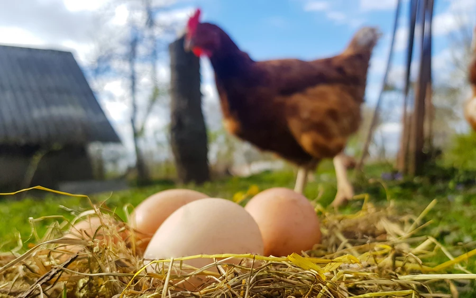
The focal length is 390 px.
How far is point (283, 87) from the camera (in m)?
0.699
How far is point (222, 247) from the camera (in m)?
0.344
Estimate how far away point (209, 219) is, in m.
0.356
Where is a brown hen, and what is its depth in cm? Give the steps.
Pixel: (290, 98)
Endpoints: (185, 46), (355, 132)
Span in the image = √((355 - 185)² + (132 - 46)²) = 191 px
True span ≈ 35.0 cm
Depth = focal length · true span / span in the image = 390 · 35.0 / 191 = 71.5 cm
